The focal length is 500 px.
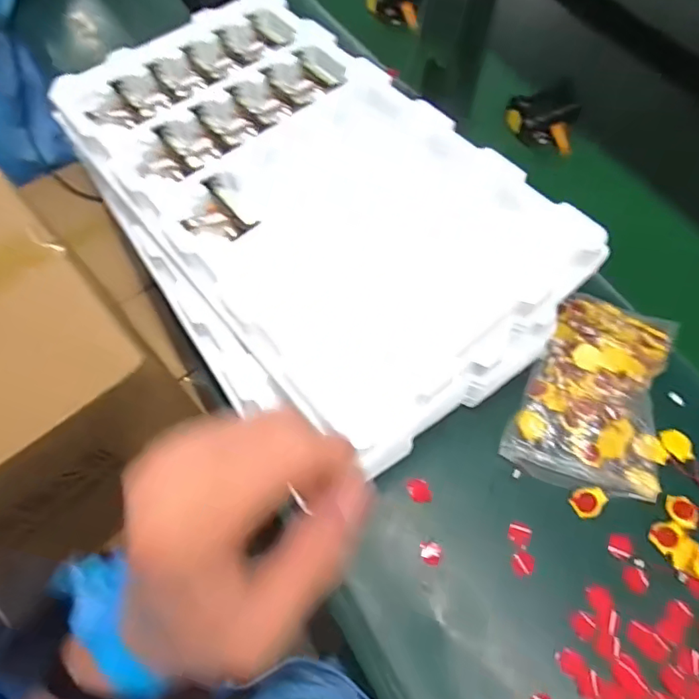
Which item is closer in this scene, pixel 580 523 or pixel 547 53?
pixel 580 523

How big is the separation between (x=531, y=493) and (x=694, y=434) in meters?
0.15

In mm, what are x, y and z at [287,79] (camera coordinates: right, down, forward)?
(-57, -251, 465)

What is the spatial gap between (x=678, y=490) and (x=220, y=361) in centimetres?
36.9

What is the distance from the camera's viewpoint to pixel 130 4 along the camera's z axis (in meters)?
0.80

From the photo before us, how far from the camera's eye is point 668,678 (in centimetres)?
33.7

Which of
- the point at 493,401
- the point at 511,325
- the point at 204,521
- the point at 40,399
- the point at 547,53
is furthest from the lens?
the point at 547,53

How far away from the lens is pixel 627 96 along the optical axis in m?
0.73

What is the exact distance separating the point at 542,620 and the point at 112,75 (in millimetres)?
568

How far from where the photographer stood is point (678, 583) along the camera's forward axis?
36.2cm

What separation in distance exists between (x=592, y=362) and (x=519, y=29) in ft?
1.97

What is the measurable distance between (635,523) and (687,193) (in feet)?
1.71

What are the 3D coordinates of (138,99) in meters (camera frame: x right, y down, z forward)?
(-0.188, -0.224, 0.446)

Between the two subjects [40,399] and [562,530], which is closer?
[562,530]

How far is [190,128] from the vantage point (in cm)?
43.4

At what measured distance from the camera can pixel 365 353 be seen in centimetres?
34.4

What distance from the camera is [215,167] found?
40.7 cm

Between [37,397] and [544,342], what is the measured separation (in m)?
0.50

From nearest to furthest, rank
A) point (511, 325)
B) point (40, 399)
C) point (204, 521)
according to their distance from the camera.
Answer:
point (204, 521)
point (511, 325)
point (40, 399)

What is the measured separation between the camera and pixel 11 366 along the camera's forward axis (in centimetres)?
49.1

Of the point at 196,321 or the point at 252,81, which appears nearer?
the point at 196,321

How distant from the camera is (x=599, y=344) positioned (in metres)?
0.41

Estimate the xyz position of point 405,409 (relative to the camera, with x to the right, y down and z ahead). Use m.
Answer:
(0.036, 0.039, 0.325)
